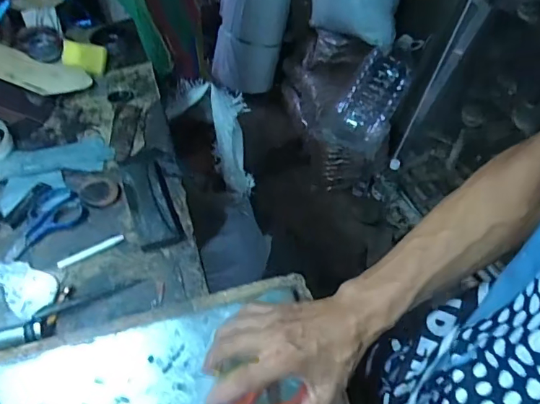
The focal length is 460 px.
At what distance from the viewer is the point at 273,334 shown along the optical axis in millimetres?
419

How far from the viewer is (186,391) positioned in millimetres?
463

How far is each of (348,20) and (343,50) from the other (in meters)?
0.132

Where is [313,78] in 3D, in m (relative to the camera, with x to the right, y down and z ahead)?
(0.174, -0.493, 1.850)

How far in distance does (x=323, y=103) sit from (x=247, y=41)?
0.483m

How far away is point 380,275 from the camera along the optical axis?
0.430 metres

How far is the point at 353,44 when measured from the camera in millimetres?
1752

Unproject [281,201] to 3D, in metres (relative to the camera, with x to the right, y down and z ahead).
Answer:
(0.047, -0.001, 1.835)

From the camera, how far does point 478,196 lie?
415mm

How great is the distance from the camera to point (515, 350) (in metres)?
0.266

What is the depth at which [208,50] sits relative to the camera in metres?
2.238

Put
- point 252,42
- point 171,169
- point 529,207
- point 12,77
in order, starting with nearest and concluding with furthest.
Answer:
point 529,207 < point 171,169 < point 12,77 < point 252,42

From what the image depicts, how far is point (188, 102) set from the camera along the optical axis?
1016 millimetres

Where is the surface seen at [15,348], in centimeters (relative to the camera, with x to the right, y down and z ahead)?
(-27.3, 15.8, 49.8)

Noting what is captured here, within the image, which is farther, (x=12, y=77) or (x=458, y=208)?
(x=12, y=77)

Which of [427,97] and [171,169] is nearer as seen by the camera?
[171,169]

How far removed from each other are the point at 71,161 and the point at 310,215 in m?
1.186

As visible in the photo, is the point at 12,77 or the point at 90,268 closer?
the point at 90,268

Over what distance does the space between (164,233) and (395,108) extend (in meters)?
1.304

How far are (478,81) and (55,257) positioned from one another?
5.529 feet

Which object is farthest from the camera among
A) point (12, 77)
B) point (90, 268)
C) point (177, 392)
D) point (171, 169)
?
point (12, 77)

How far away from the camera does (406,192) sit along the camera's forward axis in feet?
5.559

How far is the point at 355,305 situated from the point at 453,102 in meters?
1.604
